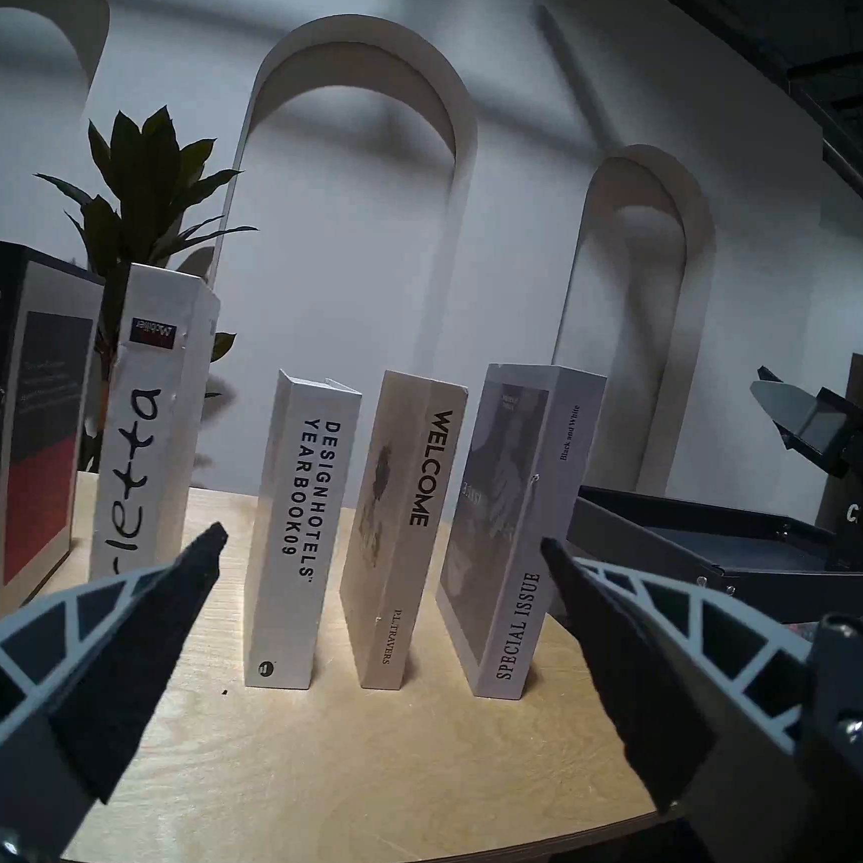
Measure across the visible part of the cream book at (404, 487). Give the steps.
True span ≈ 23.7 cm
Opposite edges: (363, 686), (427, 379)
Span in the image = √((427 − 363)² + (686 − 379)²) = 314 px
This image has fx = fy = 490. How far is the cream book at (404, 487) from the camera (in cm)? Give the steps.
Depth = focal length × true span ÷ span in the image = 490 × 23.7 ÷ 314 = 37.0 cm
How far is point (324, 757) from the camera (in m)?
0.281
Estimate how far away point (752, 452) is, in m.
2.314
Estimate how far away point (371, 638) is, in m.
0.359
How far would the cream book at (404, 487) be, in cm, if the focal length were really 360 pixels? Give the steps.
Depth = focal length × true span ÷ span in the image = 360 × 23.7 ÷ 314 = 27.2 cm
